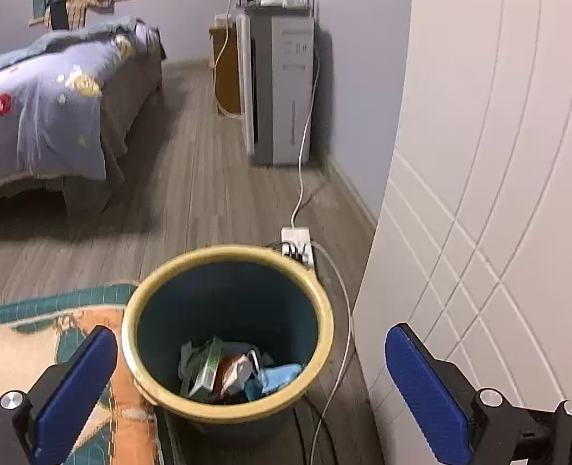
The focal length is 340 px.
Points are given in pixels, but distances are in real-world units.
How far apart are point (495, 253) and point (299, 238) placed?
2.115 ft

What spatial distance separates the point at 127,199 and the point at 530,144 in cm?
113.4

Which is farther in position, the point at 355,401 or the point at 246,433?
the point at 355,401

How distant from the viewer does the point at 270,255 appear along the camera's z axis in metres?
0.47

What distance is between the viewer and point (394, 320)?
0.47 meters

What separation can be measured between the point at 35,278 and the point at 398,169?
934mm

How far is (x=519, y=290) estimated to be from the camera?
0.732 ft

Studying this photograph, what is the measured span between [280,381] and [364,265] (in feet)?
1.50

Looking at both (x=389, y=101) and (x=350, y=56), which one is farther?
(x=350, y=56)

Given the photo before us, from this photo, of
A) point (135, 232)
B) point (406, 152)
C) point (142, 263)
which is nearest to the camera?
point (406, 152)

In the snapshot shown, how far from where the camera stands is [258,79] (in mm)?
1052

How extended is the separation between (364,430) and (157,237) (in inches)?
28.92

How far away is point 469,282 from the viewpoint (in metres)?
0.29

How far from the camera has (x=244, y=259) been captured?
1.577ft

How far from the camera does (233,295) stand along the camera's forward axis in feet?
1.68

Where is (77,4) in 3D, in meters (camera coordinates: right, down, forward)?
(-1.948, -2.273, 2.215)

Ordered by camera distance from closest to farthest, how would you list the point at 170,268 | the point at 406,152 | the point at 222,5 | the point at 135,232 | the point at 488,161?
the point at 488,161 → the point at 406,152 → the point at 170,268 → the point at 135,232 → the point at 222,5

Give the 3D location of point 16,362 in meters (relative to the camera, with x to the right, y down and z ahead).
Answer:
(-0.362, 0.178, 0.318)

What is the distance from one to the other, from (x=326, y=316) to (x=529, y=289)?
23.9 cm

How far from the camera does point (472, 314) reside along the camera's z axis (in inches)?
11.24

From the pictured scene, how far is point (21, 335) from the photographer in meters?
0.35

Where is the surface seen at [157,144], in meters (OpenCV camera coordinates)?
(-0.581, -0.410, 1.417)
